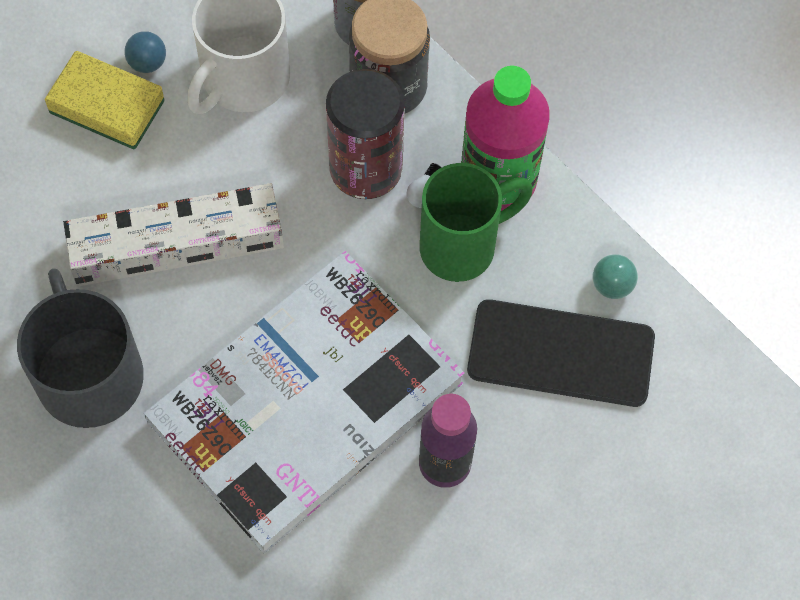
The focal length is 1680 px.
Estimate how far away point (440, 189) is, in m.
1.435
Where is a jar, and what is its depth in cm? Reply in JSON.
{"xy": [392, 45], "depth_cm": 144.2}
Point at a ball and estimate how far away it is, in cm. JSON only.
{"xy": [615, 276], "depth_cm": 143.3}
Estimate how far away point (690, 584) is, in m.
1.367
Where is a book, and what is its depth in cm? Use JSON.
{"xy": [304, 400], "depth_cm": 139.8}
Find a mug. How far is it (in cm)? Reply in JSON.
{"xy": [464, 209], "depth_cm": 148.0}
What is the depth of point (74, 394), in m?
1.338
